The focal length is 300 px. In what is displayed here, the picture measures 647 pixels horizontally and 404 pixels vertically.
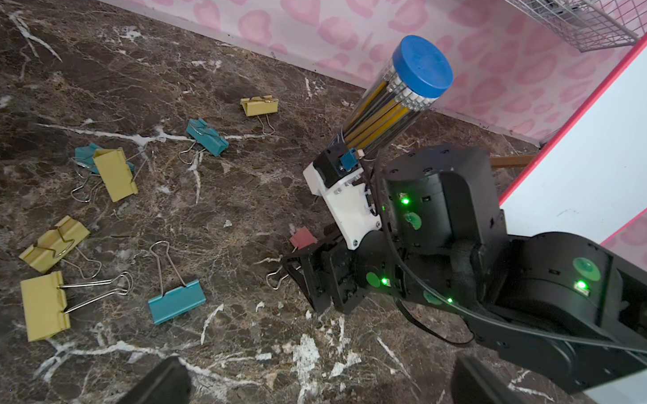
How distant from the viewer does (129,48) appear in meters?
0.408

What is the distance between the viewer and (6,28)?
352 mm

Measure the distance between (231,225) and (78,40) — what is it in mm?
302

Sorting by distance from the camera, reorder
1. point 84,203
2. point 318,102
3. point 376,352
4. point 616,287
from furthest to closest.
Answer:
point 318,102
point 376,352
point 84,203
point 616,287

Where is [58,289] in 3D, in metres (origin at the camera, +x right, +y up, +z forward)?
(-0.242, -0.075, 0.269)

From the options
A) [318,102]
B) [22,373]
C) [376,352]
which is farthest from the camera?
[318,102]

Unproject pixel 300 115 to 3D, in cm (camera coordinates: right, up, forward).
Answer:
(-3.8, 13.3, 48.9)

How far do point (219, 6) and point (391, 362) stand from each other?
53.4 cm

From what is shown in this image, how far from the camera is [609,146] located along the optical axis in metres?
0.325

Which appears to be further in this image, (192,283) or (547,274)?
(192,283)

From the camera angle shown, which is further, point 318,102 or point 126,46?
point 318,102

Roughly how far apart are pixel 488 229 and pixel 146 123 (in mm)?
395

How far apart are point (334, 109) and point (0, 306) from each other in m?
0.470

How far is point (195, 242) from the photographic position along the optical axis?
1.141 feet

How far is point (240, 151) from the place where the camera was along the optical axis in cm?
41.7

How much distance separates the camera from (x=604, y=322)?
0.523ft

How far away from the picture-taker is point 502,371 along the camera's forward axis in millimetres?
457

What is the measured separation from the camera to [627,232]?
2.158 feet

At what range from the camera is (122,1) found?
427 millimetres

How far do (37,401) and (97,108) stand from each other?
0.951 ft

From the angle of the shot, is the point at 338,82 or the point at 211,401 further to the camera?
the point at 338,82

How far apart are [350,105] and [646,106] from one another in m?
0.375

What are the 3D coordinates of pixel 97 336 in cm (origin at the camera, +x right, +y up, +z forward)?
(-21.5, -12.0, 28.1)
